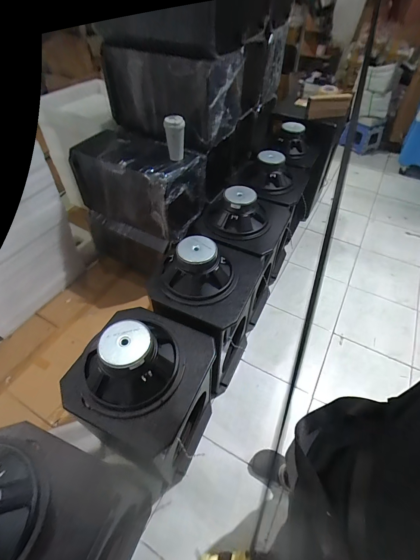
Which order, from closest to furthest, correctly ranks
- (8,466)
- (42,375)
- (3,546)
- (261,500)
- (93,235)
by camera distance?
(3,546) → (8,466) → (261,500) → (42,375) → (93,235)

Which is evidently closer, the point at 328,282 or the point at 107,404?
the point at 107,404

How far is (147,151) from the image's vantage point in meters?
1.51

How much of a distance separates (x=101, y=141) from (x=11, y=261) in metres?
0.75

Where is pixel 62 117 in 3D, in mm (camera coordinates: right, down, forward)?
(-835, -920, 1633)

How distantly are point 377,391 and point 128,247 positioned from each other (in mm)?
1477

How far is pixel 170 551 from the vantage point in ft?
3.29

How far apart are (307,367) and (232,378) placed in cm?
39.1

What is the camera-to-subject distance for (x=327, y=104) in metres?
1.80

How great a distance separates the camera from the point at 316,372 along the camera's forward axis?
1427mm

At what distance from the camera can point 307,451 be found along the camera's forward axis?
391 mm

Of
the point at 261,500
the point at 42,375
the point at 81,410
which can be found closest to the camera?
the point at 81,410

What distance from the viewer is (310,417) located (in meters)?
0.45

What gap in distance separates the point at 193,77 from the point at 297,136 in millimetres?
792

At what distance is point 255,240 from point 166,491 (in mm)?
1041

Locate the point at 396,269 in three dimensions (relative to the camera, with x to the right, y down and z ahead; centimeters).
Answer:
(123.0, -7.0, 190.5)

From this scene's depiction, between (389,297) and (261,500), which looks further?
(389,297)

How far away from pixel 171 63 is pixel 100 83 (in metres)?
0.52

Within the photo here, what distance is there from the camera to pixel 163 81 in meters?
1.23

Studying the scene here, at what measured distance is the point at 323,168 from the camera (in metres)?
2.31

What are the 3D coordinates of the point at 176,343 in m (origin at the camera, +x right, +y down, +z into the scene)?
(-0.099, 0.188, 0.859)

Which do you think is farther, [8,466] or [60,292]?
[60,292]

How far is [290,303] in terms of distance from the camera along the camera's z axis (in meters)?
1.69
